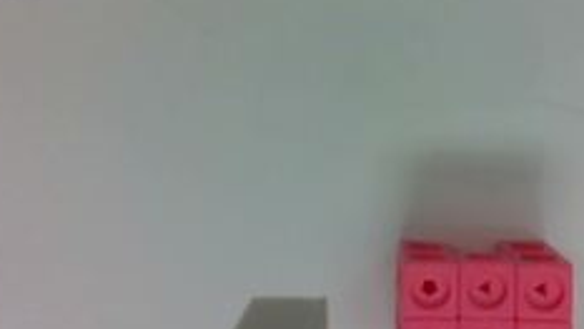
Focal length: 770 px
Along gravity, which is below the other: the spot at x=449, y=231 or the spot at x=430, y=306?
The spot at x=449, y=231
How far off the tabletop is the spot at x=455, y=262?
Approx. 3.5 centimetres
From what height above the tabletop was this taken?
Approx. 30.1 centimetres
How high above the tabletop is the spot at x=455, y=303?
Approx. 3.8 centimetres
